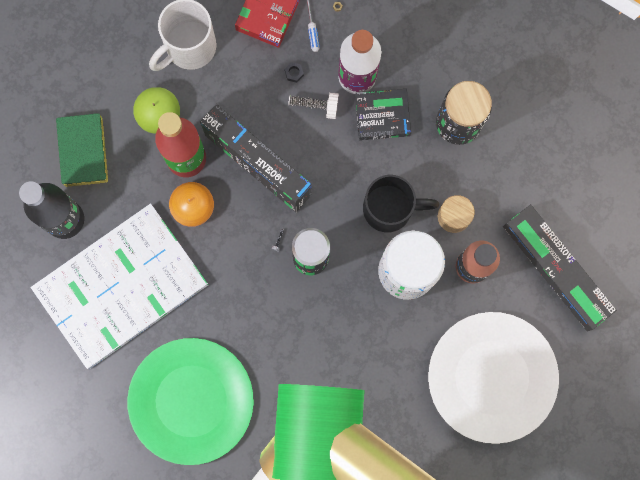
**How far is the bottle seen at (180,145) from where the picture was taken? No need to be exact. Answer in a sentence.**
By my estimate, the bottle seen at (180,145) is 6 feet from the camera.

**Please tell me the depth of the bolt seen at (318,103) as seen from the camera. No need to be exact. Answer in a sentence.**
Relative to the camera, the bolt seen at (318,103) sits at a depth of 6 feet.

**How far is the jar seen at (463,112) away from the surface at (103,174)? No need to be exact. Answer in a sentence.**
As the crow flies, the jar seen at (463,112) to the surface at (103,174) is 2 feet.

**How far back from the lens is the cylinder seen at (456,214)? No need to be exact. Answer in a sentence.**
The cylinder seen at (456,214) sits 6 feet from the camera.

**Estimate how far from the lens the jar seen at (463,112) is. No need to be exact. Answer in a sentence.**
The range from the camera to the jar seen at (463,112) is 6 feet.

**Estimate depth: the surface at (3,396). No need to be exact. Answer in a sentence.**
Seen from the camera, the surface at (3,396) lies at a depth of 6 feet.

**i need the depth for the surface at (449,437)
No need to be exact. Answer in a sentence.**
Measured from the camera, the surface at (449,437) is 6 feet away.

